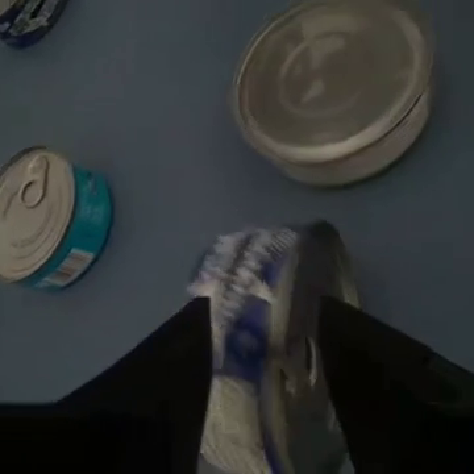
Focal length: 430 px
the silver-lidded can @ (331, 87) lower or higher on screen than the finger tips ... Higher
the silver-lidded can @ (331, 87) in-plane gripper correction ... 3.4 cm right / 5.2 cm up
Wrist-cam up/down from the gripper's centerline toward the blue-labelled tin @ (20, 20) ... Up
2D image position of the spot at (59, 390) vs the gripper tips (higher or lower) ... Lower
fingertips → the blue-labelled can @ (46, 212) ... 18.1 cm
